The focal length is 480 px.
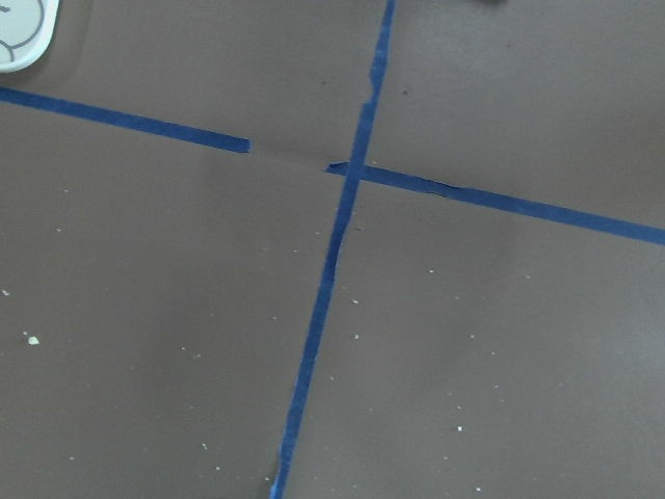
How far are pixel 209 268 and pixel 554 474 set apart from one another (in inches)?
10.53

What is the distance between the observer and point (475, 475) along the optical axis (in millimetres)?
320

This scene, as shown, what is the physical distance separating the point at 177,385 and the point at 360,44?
261mm

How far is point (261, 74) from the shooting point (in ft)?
1.06

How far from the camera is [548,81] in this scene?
12.41 inches

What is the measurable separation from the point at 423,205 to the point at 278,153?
4.04 inches

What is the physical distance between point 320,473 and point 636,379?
21.8cm

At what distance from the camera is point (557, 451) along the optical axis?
31.7 centimetres

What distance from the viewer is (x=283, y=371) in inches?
12.76

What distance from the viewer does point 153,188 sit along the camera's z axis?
0.33 metres

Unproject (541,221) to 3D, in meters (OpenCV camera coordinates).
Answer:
(0.137, -0.017, 0.316)

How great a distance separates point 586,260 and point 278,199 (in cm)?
20.7

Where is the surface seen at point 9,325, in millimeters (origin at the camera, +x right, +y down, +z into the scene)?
(-224, 54, 332)

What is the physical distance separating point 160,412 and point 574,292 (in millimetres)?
288

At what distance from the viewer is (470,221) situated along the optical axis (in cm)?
31.8

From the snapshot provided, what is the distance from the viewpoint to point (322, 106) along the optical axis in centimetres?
32.1

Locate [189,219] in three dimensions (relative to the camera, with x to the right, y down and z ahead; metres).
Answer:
(-0.098, -0.019, 0.325)

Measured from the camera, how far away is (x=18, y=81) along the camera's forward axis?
1.081 ft
